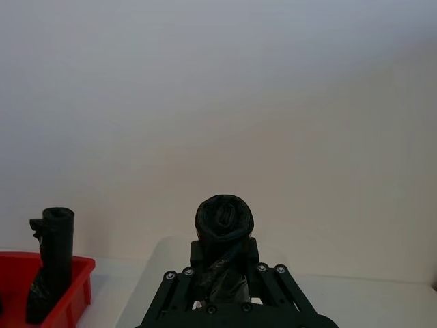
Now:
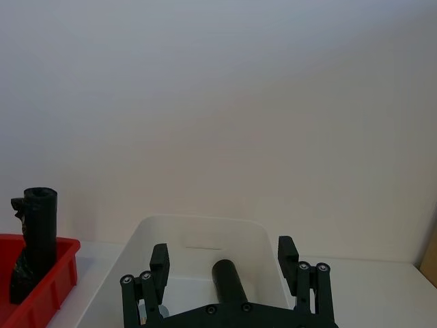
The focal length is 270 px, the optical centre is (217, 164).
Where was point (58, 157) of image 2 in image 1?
[73, 175]
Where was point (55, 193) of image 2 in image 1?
[72, 213]
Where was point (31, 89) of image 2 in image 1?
[48, 109]
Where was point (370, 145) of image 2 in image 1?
[384, 163]
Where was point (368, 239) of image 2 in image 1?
[383, 257]
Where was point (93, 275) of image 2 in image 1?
[107, 293]
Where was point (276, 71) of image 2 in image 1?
[289, 91]
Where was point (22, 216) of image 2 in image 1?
[40, 237]
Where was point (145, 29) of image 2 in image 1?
[161, 52]
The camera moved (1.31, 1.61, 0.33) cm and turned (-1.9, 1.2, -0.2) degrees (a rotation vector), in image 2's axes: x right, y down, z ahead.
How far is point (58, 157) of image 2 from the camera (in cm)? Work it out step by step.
In image 1: (73, 175)
Lens distortion: small
With the camera's turn undone = (73, 175) rotated by (1.9, -1.2, 0.2) degrees = (66, 166)
Parallax in y = 166 - 157 = 9 px, too small to triangulate
Depth ≈ 48.1 cm
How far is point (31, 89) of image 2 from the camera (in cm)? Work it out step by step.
In image 1: (48, 109)
Lens distortion: small
With the camera's turn undone = (48, 109) rotated by (1.9, -1.2, 0.2) degrees = (39, 98)
Parallax in y = 98 - 89 = 9 px, too small to triangulate
Depth ≈ 44.2 cm
